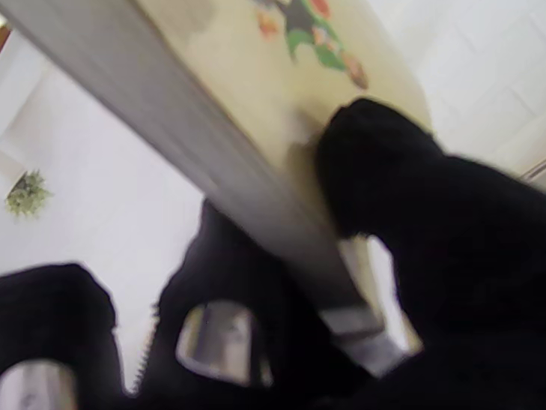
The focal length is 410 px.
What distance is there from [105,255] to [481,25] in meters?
0.59

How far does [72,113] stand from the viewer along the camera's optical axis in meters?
0.53

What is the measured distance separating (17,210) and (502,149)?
0.69 meters

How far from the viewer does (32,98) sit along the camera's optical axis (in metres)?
0.52

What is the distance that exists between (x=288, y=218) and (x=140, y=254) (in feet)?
1.90

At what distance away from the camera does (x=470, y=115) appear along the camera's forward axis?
1.924ft

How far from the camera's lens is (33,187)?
560mm

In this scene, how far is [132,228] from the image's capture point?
602mm

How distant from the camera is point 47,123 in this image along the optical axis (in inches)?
20.90

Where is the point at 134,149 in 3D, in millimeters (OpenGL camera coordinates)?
(-196, 78, -556)

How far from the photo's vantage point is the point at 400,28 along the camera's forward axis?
1.778ft

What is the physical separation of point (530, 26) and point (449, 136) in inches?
5.58

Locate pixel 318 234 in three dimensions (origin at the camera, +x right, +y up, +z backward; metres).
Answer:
(0.009, -0.006, -0.087)

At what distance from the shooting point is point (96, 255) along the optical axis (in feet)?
2.00

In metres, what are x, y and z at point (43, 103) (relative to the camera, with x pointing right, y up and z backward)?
(-0.313, 0.140, -0.522)

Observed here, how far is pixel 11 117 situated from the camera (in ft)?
1.71
